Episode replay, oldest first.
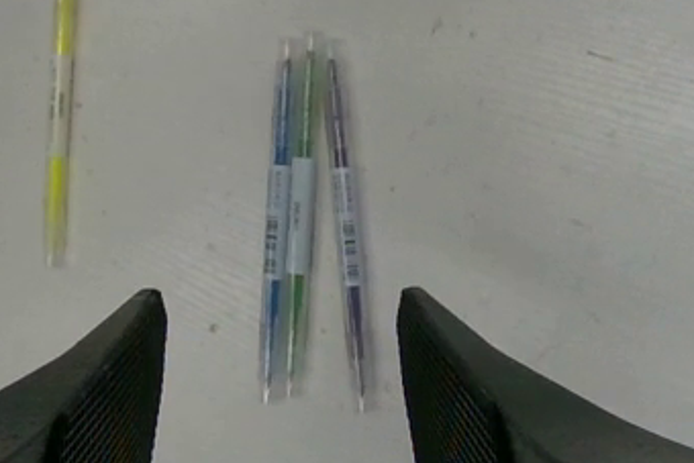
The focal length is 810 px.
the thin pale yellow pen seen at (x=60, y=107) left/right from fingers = left by 11 centimeters
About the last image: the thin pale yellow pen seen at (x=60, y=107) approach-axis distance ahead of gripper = 19 centimeters
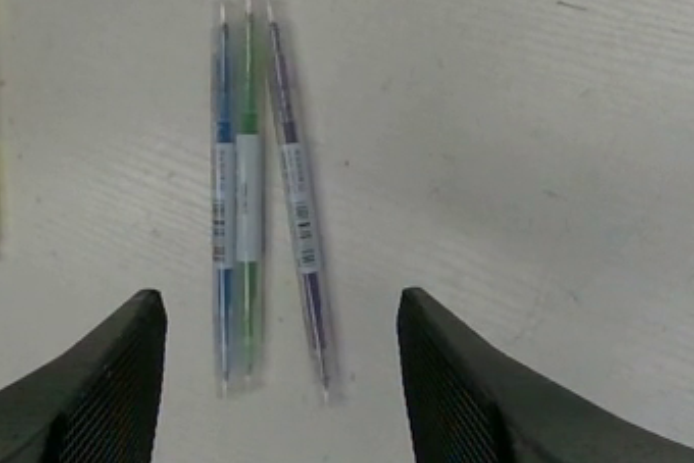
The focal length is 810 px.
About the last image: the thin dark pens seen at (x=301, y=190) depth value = 30 centimeters
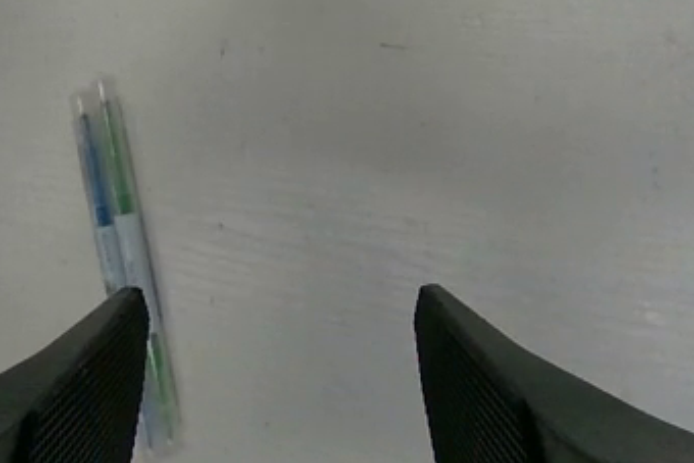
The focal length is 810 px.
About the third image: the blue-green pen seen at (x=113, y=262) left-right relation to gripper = left
